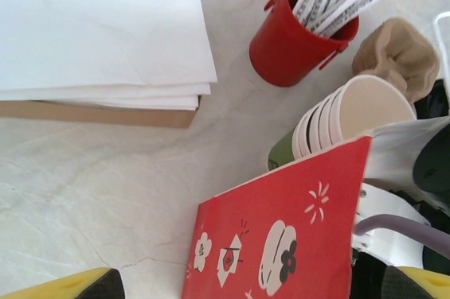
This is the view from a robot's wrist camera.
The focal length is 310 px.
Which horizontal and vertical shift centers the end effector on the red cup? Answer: right by 4.2 cm / up by 3.2 cm
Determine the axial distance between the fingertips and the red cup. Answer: approximately 32.7 cm
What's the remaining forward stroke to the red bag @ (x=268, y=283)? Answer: approximately 6.0 cm
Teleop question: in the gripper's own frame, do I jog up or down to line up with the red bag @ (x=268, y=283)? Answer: down
